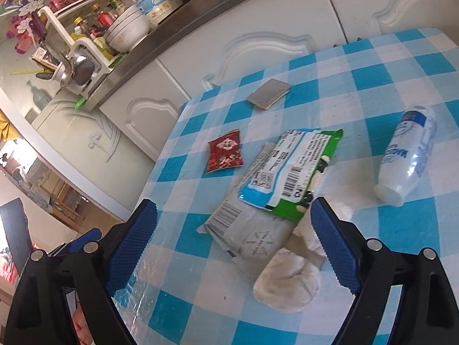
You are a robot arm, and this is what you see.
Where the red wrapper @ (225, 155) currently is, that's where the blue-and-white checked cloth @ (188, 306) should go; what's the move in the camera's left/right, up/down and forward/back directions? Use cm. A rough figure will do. right by 4, up by 16, forward by 11
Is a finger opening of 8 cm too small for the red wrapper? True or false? False.
